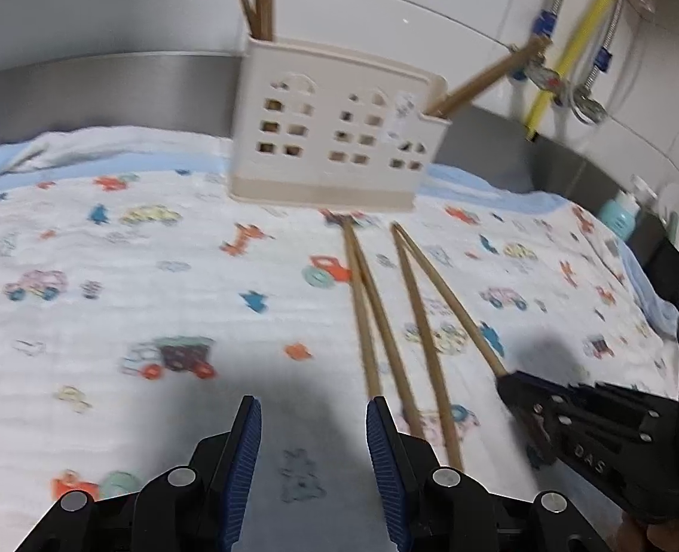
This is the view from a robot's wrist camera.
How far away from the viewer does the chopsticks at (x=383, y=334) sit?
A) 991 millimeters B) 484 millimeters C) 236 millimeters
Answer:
C
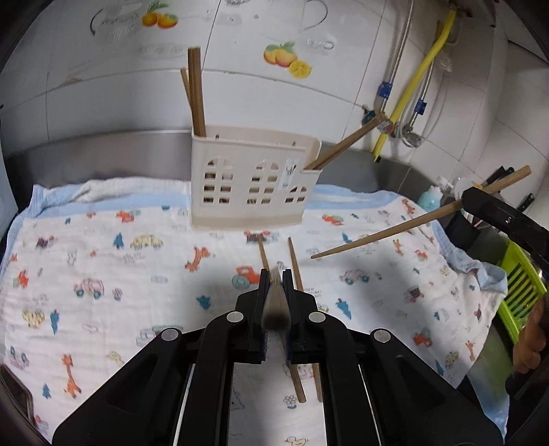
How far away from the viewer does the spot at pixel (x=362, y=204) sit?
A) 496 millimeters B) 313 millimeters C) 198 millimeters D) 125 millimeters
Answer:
A
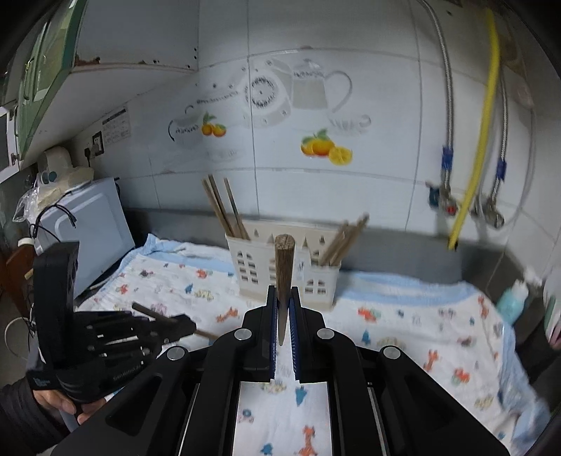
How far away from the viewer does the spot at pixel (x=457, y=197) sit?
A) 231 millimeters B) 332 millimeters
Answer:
B
